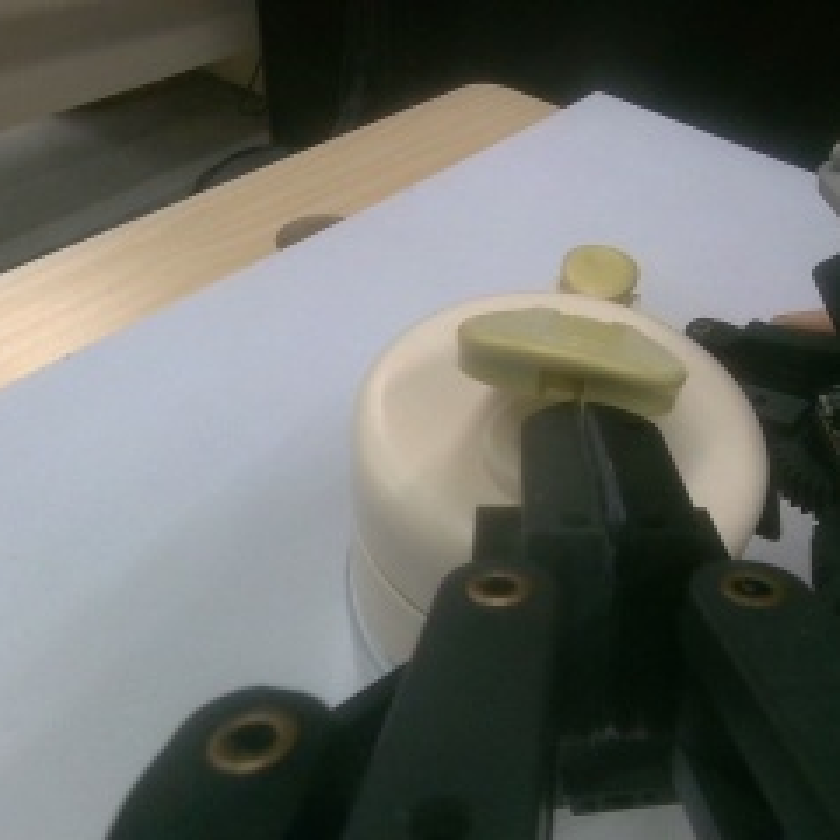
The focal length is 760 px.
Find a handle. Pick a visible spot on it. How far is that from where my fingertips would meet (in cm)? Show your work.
Where the fingertips would meet: pixel (576, 463), depth: about 11.2 cm
Handle: pixel (572, 351), depth: about 9.7 cm
Ahead = object depth - fingertip depth = 9.7 - 11.2 = -1.5 cm
Right of the fingertips: about -0.2 cm
Down from the fingertips: about -1.5 cm
Distance = sqrt(ahead^2 + right^2 + down^2) = sqrt((-1.5)^2 + (-0.2)^2 + (-1.5)^2) = 2.1 cm
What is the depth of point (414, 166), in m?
0.488
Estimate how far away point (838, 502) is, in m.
0.154
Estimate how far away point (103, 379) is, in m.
0.295
